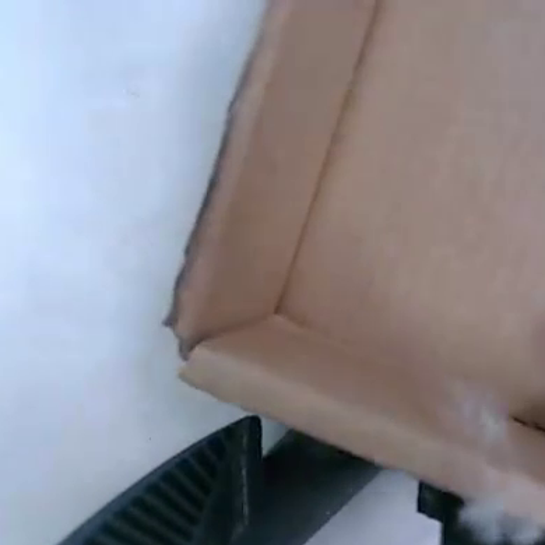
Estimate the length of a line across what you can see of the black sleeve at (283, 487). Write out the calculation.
True span ≈ 1.7 cm
Endpoints: (261, 465), (322, 526)
Apparent span = √((322 - 261)² + (526 - 465)²) = 86 px
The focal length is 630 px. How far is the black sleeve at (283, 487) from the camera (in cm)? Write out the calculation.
Distance from the camera = focal length × true span / apparent span = 630 × 1.7 / 86 = 12.5 cm
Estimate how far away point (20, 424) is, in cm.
14.4
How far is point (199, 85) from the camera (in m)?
0.130
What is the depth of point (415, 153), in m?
0.121
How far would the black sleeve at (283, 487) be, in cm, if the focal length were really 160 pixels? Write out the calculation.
Distance from the camera = focal length × true span / apparent span = 160 × 1.7 / 86 = 3.2 cm
